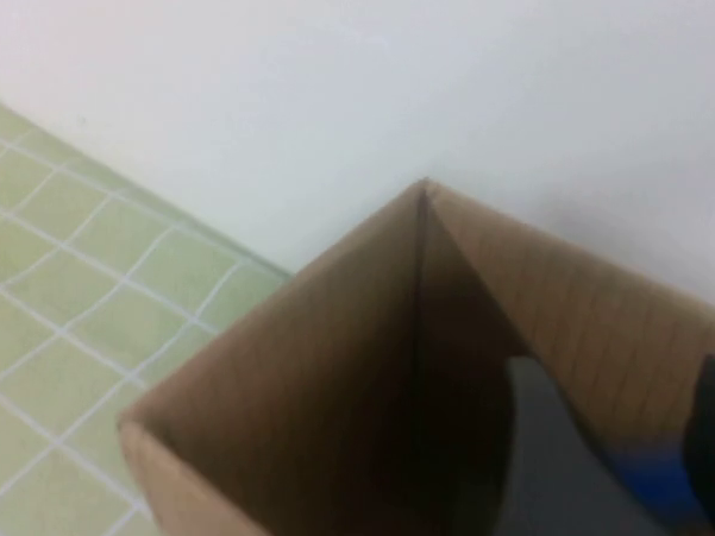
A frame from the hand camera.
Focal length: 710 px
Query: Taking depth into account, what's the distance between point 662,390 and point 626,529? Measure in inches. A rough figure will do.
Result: Roughly 5 inches.
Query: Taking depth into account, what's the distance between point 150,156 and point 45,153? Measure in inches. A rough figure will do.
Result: Roughly 3 inches.
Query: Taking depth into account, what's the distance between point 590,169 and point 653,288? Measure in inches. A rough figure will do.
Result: Roughly 3 inches.
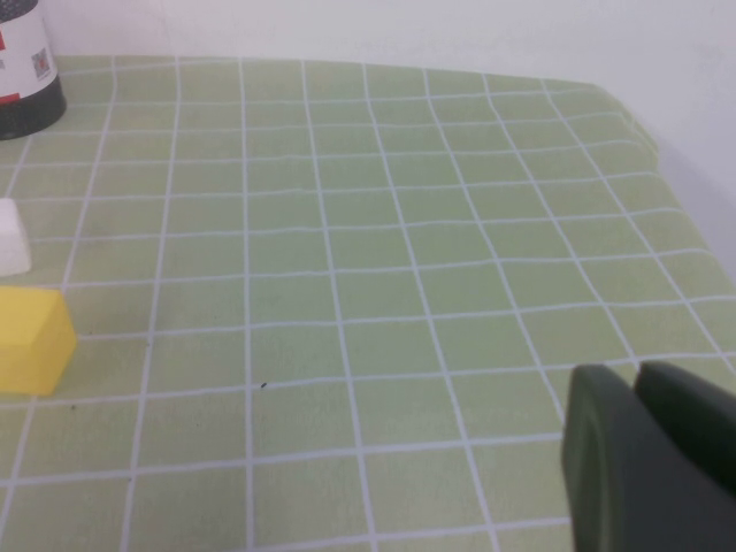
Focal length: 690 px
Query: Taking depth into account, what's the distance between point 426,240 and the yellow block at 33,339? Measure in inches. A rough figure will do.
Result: Roughly 9 inches.
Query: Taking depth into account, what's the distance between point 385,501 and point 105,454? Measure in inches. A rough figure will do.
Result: Roughly 5 inches.
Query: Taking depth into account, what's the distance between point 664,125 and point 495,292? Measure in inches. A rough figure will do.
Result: Roughly 12 inches.
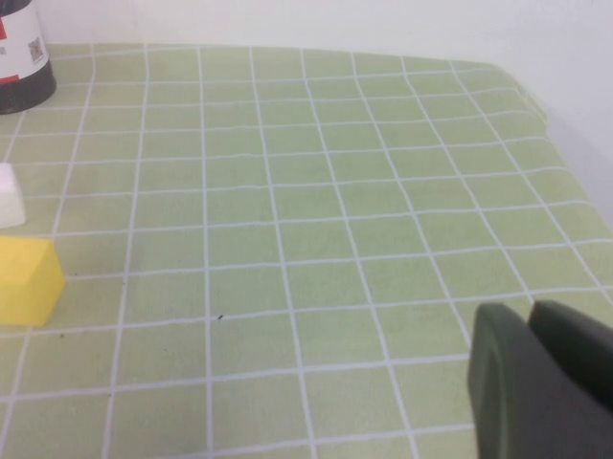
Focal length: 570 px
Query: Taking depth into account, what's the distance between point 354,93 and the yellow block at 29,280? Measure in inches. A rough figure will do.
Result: Roughly 13 inches.
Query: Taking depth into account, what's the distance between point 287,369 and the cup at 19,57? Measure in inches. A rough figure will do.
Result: Roughly 13 inches.
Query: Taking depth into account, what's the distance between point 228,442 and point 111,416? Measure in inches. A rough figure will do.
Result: Roughly 2 inches.
